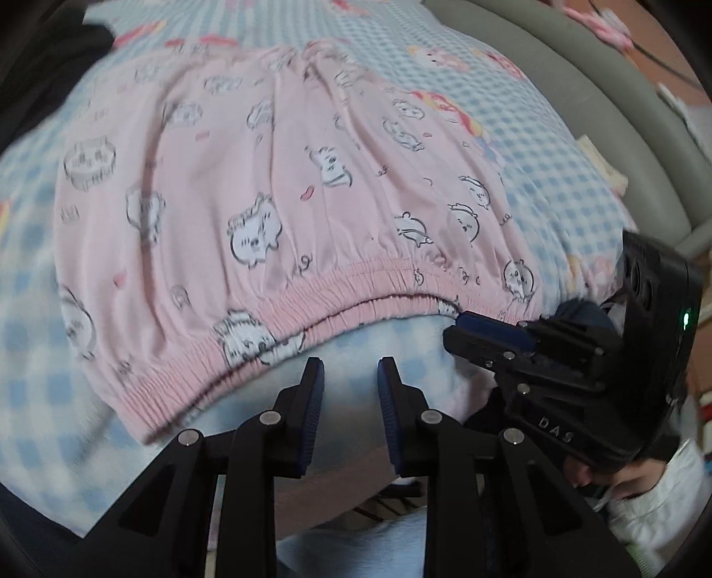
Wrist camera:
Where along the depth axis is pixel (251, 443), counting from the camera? 6.6 cm
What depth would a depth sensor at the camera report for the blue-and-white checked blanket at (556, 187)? 33.1 cm
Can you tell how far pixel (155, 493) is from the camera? 4.4 cm
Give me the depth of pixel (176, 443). 6.2 cm
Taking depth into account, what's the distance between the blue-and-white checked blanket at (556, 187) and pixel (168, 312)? 51.4 cm
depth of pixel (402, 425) 7.7 cm
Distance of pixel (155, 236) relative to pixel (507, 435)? 18.4 cm
